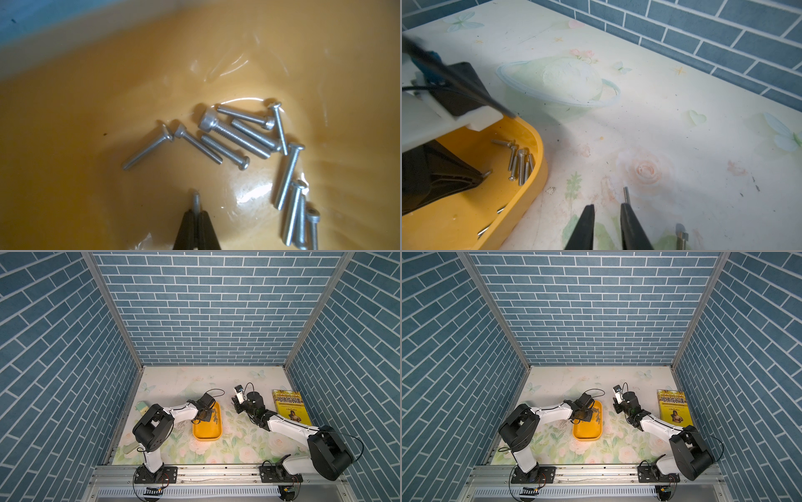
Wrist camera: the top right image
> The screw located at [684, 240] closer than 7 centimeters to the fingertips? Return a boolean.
false
